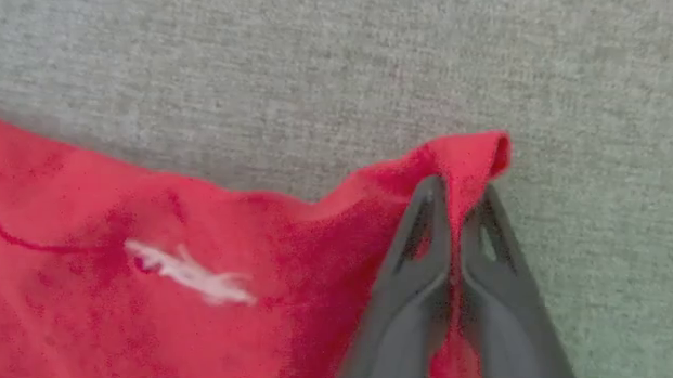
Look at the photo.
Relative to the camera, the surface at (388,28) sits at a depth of 11.0 centimeters.
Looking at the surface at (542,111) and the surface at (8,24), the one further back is the surface at (8,24).
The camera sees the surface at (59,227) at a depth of 11.7 centimeters.
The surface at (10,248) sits 12.0 centimeters from the camera.
